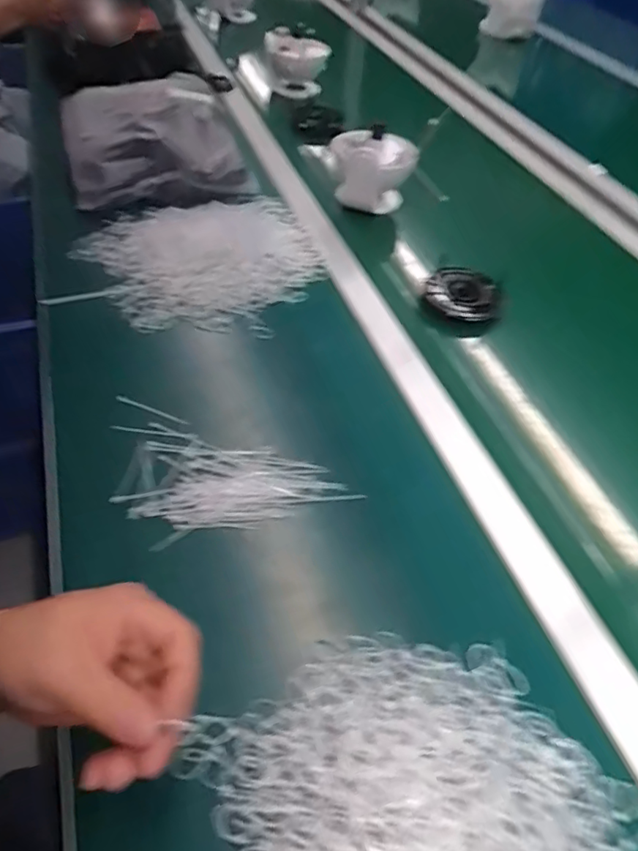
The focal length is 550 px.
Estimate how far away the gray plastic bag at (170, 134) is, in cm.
84.7
